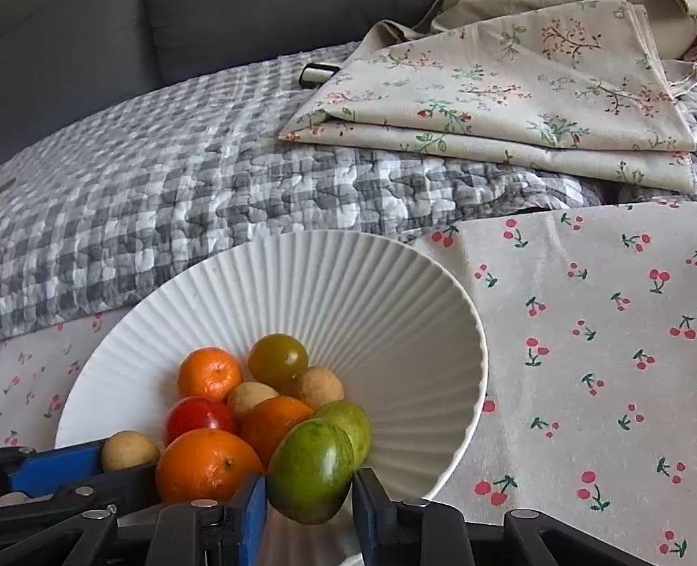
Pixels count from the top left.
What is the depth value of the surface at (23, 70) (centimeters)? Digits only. 75.7
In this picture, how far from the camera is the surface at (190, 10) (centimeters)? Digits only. 70.9
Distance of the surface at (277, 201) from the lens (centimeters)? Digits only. 34.1
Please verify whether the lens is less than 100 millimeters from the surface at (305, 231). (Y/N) N
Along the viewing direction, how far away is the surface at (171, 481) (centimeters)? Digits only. 16.6
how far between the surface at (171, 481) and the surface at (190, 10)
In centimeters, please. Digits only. 78.5
